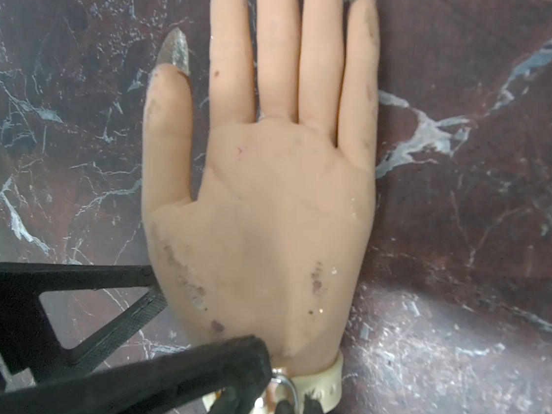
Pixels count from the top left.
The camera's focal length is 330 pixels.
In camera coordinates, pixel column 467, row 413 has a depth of 12 cm.
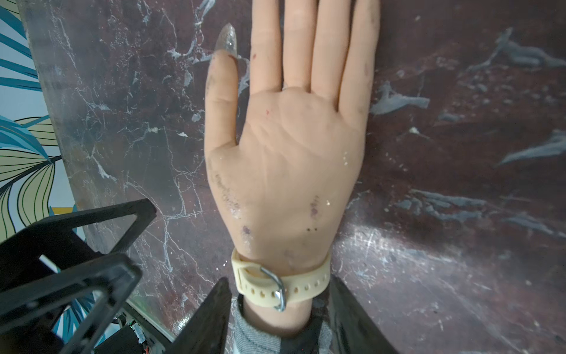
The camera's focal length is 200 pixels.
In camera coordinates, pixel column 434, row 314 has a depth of 11 cm.
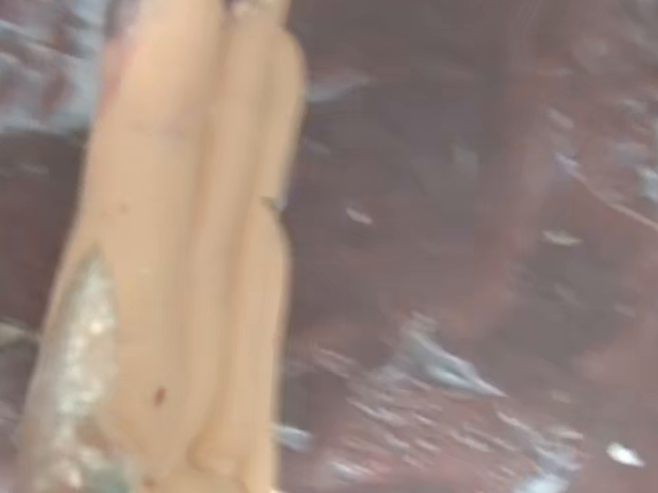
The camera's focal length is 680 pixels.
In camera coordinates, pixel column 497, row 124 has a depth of 15 cm.
